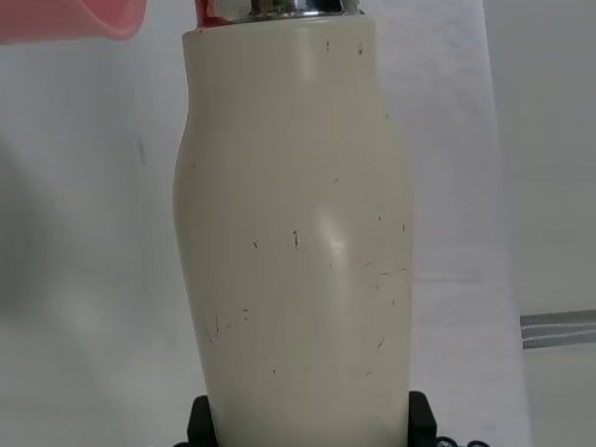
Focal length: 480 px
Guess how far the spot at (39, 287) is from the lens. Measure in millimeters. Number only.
209
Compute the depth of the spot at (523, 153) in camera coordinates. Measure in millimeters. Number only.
696
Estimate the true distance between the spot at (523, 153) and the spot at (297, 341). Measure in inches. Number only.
26.5
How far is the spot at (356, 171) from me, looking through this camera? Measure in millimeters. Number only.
110
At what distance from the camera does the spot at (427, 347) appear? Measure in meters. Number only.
0.524
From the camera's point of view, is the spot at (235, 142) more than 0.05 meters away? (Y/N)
Y.
